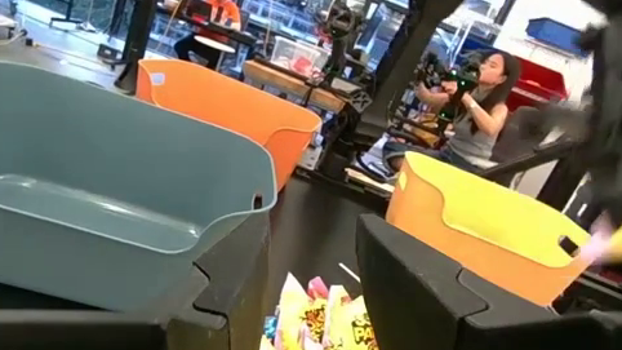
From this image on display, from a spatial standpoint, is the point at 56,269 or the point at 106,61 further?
the point at 106,61

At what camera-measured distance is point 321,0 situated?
4.092 m

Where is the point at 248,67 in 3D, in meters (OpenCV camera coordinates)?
(-0.335, -0.569, 2.186)

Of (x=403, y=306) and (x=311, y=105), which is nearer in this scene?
(x=403, y=306)

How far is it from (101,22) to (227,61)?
62.29 inches

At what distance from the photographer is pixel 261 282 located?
0.087 meters

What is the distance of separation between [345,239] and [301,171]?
221 mm

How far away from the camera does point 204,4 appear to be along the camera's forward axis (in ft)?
12.212

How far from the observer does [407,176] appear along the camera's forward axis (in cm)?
62.9

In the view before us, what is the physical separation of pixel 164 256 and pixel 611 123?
39.6 centimetres

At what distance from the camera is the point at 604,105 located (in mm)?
398

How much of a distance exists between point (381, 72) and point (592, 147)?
1.213ft

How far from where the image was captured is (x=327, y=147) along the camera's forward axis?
0.787 meters

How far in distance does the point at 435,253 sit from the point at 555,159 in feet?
2.597

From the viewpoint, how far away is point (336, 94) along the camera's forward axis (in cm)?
217.1

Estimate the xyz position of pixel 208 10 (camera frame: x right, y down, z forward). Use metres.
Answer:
(-0.948, -1.513, 3.742)

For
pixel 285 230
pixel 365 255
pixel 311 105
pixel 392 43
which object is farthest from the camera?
pixel 311 105

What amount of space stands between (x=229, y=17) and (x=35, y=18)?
2152 mm

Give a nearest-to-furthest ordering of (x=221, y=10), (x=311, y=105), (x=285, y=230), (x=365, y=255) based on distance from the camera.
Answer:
(x=365, y=255), (x=285, y=230), (x=311, y=105), (x=221, y=10)

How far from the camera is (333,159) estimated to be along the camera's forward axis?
0.782 metres

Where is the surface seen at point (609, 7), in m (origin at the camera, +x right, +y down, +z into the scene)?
(0.291, -0.165, 0.427)

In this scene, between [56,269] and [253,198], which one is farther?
[253,198]

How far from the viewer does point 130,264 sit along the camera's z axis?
28.3 centimetres
